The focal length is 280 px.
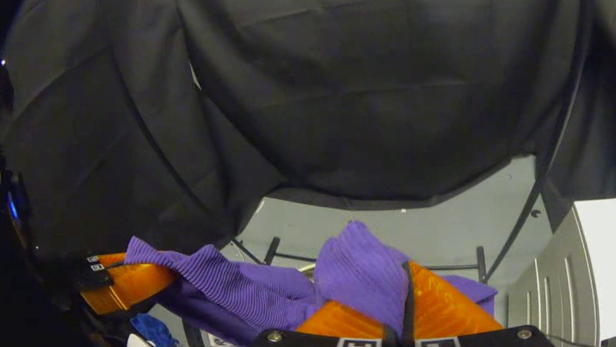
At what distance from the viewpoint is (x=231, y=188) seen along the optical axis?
3.955 feet

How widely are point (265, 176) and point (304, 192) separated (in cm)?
19.7

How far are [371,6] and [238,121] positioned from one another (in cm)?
73.1

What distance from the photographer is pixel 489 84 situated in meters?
0.749

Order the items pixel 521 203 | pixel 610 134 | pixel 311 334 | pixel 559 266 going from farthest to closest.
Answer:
pixel 521 203, pixel 610 134, pixel 559 266, pixel 311 334

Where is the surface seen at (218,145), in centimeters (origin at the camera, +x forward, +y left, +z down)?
(113.7, 38.8, -11.8)

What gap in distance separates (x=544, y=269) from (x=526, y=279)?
126 millimetres

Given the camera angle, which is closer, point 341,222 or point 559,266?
point 559,266

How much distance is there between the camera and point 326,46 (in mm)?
838

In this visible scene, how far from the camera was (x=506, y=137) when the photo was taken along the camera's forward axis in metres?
0.893

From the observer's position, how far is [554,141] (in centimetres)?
27.9

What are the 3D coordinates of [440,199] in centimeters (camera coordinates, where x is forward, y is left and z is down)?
(101.6, -52.5, 13.1)

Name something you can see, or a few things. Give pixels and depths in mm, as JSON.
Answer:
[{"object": "rail", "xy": [577, 37], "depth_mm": 165}, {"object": "purple garment", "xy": [362, 269], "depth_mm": 120}]

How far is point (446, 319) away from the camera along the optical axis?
8.4cm

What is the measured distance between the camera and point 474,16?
62.6 cm

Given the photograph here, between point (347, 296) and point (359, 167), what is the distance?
998 mm

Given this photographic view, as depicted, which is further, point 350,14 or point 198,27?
point 198,27

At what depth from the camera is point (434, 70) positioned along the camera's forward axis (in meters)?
0.776
